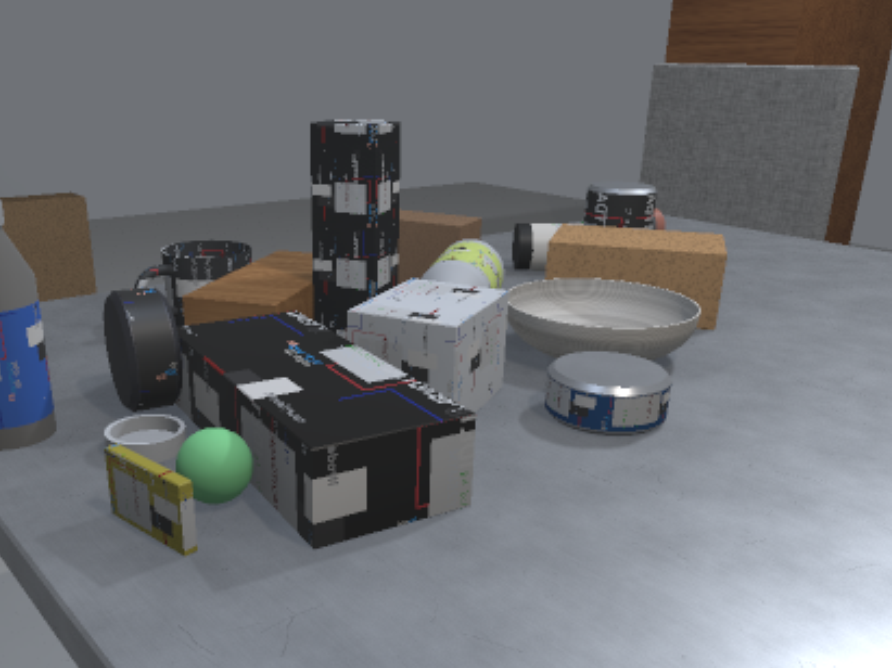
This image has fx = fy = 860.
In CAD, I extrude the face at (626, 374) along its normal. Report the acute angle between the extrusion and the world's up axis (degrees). 0°.
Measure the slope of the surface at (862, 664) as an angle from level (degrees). 0°.
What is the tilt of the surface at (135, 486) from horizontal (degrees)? 90°.
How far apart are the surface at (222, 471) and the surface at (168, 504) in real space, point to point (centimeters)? 4 centimeters.
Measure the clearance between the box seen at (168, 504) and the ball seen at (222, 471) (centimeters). 2 centimeters.
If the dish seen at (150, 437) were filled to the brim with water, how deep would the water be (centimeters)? 1 centimeter.
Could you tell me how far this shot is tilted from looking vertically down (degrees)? 73°.
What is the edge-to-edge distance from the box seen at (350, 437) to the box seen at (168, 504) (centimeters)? 5 centimeters.
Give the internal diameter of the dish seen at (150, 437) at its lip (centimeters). 4 centimeters.
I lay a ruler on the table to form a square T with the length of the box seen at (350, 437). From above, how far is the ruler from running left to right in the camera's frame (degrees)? 35°.
